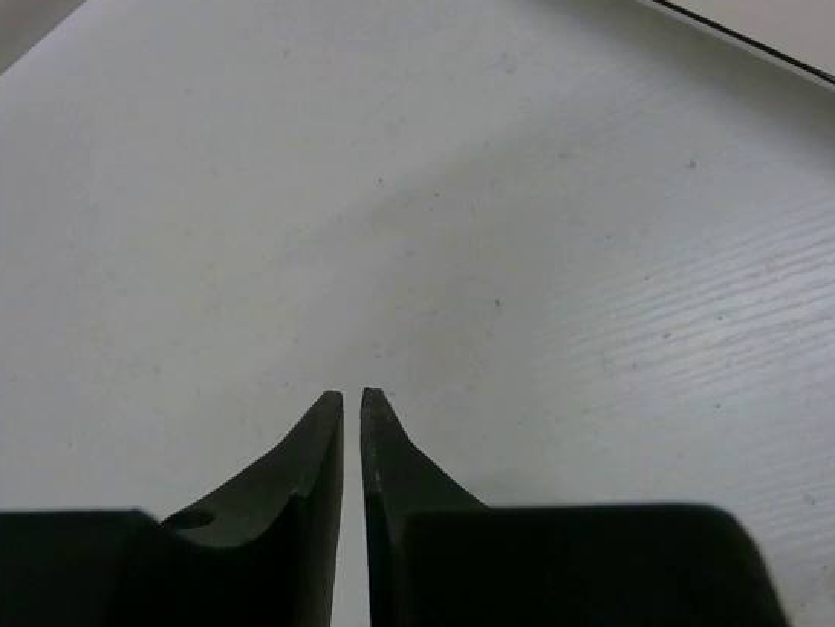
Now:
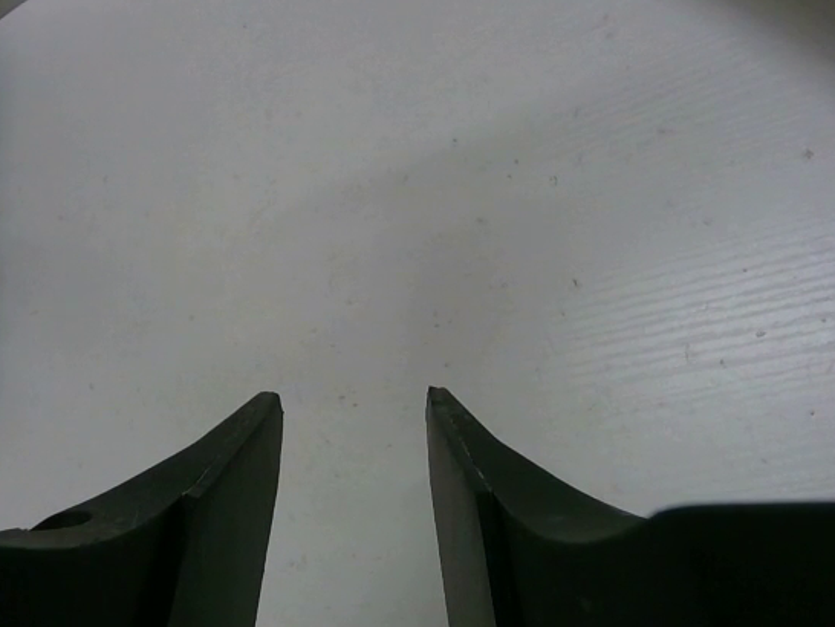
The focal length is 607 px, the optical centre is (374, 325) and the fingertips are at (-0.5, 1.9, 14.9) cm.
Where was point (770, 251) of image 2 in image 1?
[667, 257]
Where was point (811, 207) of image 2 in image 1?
[699, 213]
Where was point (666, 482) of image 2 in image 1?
[594, 485]
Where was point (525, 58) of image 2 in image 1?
[437, 99]
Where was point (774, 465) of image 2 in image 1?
[689, 459]
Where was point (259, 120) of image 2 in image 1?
[208, 179]
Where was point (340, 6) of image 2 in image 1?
[272, 66]
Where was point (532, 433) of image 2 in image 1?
[469, 449]
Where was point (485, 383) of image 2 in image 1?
[424, 405]
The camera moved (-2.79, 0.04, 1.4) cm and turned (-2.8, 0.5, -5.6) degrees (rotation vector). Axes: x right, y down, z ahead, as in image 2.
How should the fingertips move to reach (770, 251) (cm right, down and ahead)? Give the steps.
In image 1: (667, 257)
Lens distortion: small
Without the rotation = (667, 257) rotated by (2.8, -0.5, 5.6) degrees = (669, 256)
Parallax in x = 669 - 770 = -101 px
Pixels from centre = 669 - 374 = 295 px
Depth = (focal length * move right - pixels from centre * move ahead) / parallax = (607 * (-2.79) - 295 * 1.4) / (-101) = (-1693.53 - 413) / (-101) = -2106.53 / (-101) = 20.9 cm
Right of the camera = (x - centre x) * depth / focal length = (770 - 374) * 20.9 / 607 = 13.6 cm
Down from the camera = (y - centre y) * depth / focal length = (251 - 325) * 20.9 / 607 = -2.5 cm
Offset = (right, down, depth) - fingertips = (13.6, -2.5, 20.9) - (-0.5, 1.9, 14.9) = (14.1, -4.4, 6.0) cm
Between the fingers? no
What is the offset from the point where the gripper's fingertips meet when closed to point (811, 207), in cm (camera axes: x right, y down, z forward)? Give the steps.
In image 1: (699, 213)
Lens distortion: small
Without the rotation = (699, 213) rotated by (2.8, -0.5, 5.6) degrees = (706, 215)
Parallax in x = 706 - 811 = -105 px
Pixels from centre = 706 - 374 = 332 px
Depth = (focal length * move right - pixels from centre * move ahead) / parallax = (607 * (-2.79) - 332 * 1.4) / (-105) = (-1693.53 - 464.8) / (-105) = -2158.33 / (-105) = 20.6 cm
Right of the camera ~ 15.1 cm
Down from the camera ~ -4.1 cm
Offset = (right, down, depth) - fingertips = (15.1, -4.1, 20.6) - (-0.5, 1.9, 14.9) = (15.6, -6.0, 5.7) cm
Between the fingers? no
